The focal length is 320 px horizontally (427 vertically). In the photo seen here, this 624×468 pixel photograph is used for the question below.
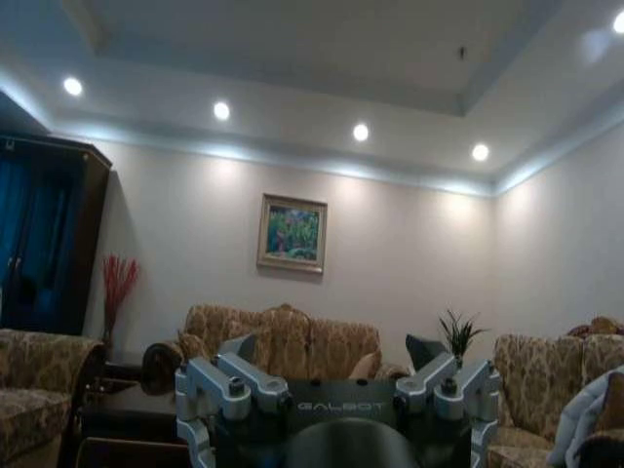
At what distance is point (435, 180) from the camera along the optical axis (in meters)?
4.074

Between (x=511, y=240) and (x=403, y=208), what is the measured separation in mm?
1269

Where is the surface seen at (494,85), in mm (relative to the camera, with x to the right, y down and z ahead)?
(1531, -981, 2701)

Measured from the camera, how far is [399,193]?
400.4cm

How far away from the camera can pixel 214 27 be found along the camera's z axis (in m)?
2.647

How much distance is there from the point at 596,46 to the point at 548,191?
1.199 metres

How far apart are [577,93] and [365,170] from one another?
210.5cm

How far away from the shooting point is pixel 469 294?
3.875 metres

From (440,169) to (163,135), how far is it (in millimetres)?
3469

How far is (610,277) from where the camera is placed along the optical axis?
8.314ft

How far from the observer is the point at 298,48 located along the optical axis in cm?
275.7

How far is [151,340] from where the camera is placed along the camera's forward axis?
3390 mm

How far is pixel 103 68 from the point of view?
3.031 m

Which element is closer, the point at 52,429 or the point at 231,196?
the point at 52,429

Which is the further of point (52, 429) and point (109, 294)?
point (109, 294)

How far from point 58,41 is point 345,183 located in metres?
3.002

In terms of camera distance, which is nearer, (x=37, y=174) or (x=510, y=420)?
(x=510, y=420)

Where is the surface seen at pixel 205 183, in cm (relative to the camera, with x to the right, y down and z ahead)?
(-132.0, -48.6, 376.9)

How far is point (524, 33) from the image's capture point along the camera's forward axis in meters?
2.313

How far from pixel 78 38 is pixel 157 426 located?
8.831 ft

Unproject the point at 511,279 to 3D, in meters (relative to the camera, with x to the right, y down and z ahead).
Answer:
(2.246, 0.357, 3.624)

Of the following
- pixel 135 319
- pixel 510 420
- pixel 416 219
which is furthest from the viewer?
pixel 416 219

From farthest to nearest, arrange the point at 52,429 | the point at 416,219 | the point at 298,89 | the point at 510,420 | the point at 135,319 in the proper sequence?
the point at 416,219, the point at 135,319, the point at 298,89, the point at 510,420, the point at 52,429
